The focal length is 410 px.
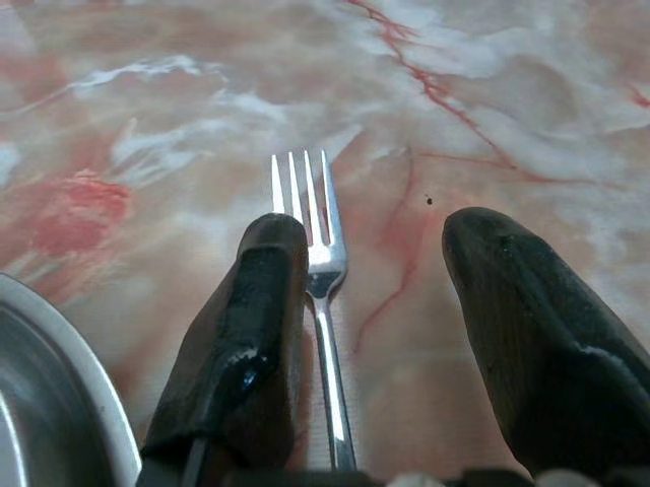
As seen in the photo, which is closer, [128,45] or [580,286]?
[580,286]

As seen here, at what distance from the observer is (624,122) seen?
0.19m

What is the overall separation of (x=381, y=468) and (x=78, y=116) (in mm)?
198

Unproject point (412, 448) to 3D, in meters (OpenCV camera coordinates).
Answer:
(0.023, 0.055, 0.106)

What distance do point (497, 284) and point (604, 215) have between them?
11.6 centimetres

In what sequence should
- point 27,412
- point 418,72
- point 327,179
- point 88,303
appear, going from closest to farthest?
1. point 27,412
2. point 88,303
3. point 327,179
4. point 418,72

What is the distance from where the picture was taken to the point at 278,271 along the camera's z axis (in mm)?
71

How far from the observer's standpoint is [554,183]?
0.544 feet

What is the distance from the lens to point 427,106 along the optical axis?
0.644ft

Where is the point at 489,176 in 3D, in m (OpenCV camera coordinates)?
(0.068, -0.025, 0.167)

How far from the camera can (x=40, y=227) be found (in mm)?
151

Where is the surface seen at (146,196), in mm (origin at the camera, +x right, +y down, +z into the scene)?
(-70, -16, 160)

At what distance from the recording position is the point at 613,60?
0.23 meters

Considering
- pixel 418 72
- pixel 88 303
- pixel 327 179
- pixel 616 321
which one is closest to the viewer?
pixel 616 321

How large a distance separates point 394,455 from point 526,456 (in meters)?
0.04

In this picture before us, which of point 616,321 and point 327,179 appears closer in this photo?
point 616,321

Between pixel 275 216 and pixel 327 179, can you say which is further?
pixel 327 179

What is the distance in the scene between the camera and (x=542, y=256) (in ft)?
0.23

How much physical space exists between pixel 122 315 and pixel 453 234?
0.332ft

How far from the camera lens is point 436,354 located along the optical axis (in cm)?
12.1

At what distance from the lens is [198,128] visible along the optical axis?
18.5cm

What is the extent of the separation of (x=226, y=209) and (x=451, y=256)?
8.8 cm

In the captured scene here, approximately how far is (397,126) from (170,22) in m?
0.17
